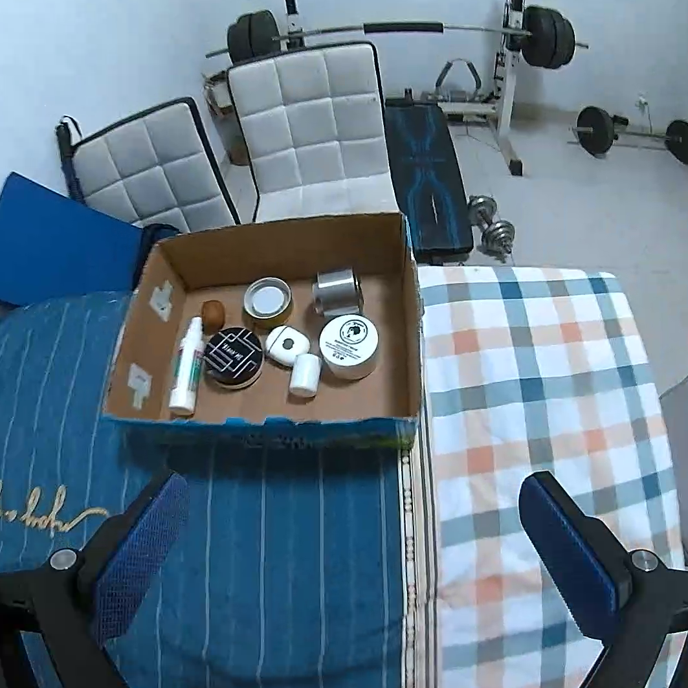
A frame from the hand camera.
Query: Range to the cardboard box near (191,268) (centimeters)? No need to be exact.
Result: About 51 cm.
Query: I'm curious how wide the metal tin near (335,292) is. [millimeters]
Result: About 56 mm.
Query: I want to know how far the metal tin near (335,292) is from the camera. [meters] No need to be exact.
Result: About 0.44 m.
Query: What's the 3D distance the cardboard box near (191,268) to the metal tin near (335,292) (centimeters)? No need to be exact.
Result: About 22 cm.
